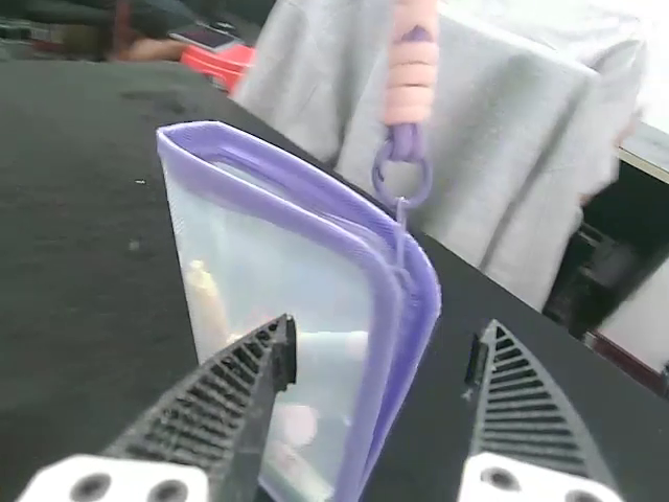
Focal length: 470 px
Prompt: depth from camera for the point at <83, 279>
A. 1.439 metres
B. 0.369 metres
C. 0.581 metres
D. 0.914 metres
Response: B

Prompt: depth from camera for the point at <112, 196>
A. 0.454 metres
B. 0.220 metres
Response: A

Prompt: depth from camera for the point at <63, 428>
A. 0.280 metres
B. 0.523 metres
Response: A

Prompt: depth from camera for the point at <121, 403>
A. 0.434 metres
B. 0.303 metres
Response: B

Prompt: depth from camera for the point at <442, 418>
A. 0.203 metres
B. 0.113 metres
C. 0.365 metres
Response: C

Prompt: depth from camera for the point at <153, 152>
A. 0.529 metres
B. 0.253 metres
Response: A

